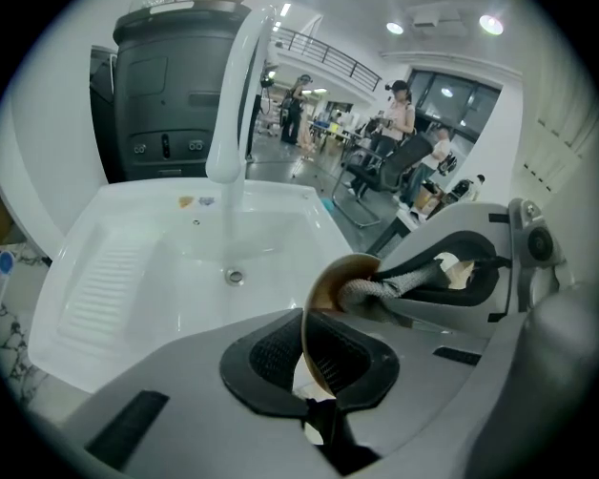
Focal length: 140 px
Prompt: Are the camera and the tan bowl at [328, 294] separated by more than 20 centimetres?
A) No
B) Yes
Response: A

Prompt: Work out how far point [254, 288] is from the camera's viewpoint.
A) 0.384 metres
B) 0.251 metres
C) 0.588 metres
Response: A

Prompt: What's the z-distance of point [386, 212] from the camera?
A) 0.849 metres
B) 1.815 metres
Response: B

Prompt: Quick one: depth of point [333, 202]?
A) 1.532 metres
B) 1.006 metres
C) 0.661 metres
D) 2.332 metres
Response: A

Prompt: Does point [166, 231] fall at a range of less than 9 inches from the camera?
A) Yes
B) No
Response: B

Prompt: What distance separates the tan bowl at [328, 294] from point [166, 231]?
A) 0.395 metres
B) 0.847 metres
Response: A

